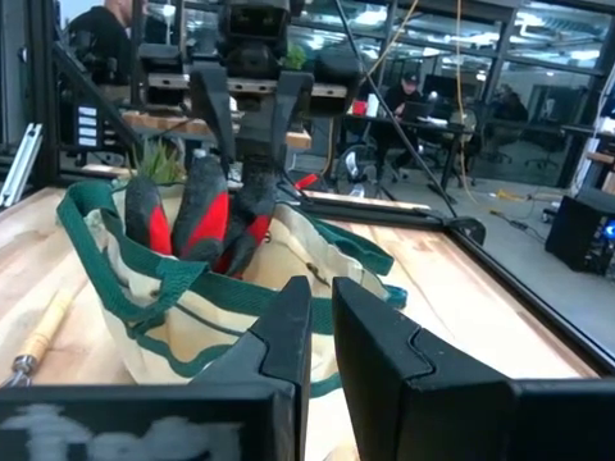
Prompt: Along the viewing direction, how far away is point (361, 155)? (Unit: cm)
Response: That's 388.0 cm.

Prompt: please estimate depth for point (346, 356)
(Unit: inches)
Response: It's 3.6 in away.

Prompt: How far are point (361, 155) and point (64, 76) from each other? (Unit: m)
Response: That's roughly 3.354 m.

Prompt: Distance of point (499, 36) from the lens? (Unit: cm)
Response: The depth is 438.7 cm.

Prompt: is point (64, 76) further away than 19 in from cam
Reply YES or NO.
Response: YES.

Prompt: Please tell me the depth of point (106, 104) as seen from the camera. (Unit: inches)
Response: Roughly 27.2 in from the viewpoint.

